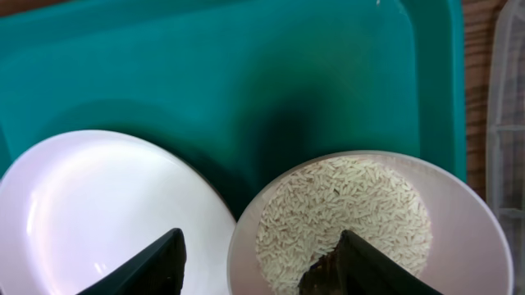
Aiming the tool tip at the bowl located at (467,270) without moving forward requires 4 inches right and 1 inch down.
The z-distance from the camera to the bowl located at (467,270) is 5 inches.
